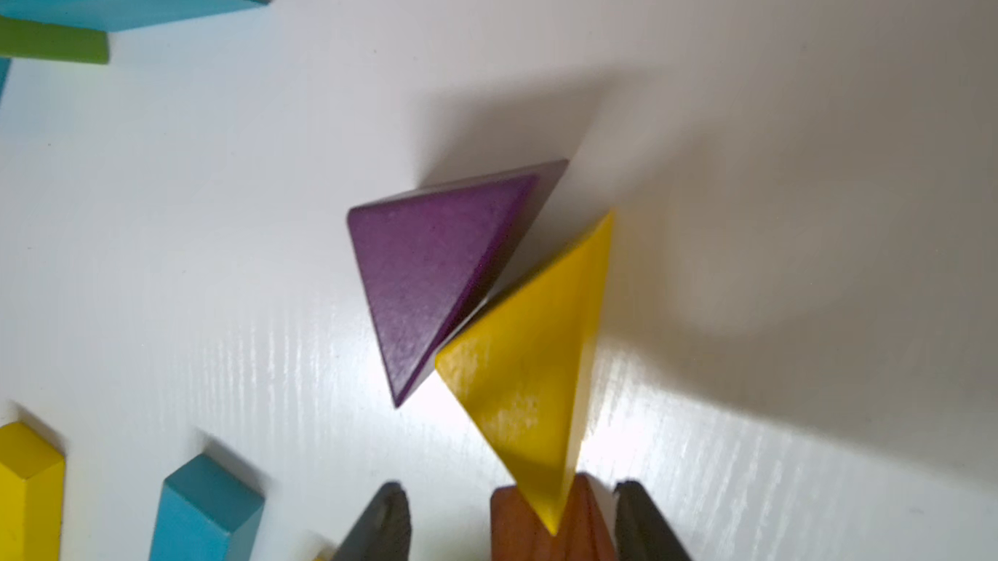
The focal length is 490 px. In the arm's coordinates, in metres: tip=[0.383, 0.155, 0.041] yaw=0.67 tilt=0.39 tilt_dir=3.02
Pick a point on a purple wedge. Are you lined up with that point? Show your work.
Purple wedge: at (436, 268)
Going straight down, the gripper lands at: (512, 494)
Gap right in the image ≈ -0.015 m
Gap up in the image ≈ 0.044 m
Image right, in the arm's axes = (cos(yaw), sin(yaw)) = (cos(0.67), sin(0.67)) = (0.784, 0.621)
Image up, in the arm's axes = (-sin(yaw), cos(yaw)) = (-0.621, 0.784)
Move = gap right × image right + gap up × image up = -0.015 × (0.784, 0.621) + 0.044 × (-0.621, 0.784) = (-0.039, 0.025) m
New position = tip + move = (0.383, 0.155) + (-0.039, 0.025) = (0.344, 0.180) m
Length of the move = √((-0.039)² + 0.025²) = 0.046 m
Lined up (within 0.02 m)? 0.046 ≥ 0.02, so no
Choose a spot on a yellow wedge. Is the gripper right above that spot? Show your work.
Yellow wedge: at (532, 367)
Going straight down, the gripper lands at: (512, 494)
Gap right in the image ≈ 0.004 m
Gap up in the image ≈ 0.028 m
Image right, in the arm's axes = (cos(yaw), sin(yaw)) = (cos(0.67), sin(0.67)) = (0.784, 0.621)
Image up, in the arm's axes = (-sin(yaw), cos(yaw)) = (-0.621, 0.784)
Move = gap right × image right + gap up × image up = 0.004 × (0.784, 0.621) + 0.028 × (-0.621, 0.784) = (-0.014, 0.024) m
New position = tip + move = (0.383, 0.155) + (-0.014, 0.024) = (0.369, 0.179) m
Length of the move = √((-0.014)² + 0.024²) = 0.028 m
Lined up (within 0.02 m)? 0.028 ≥ 0.02, so no
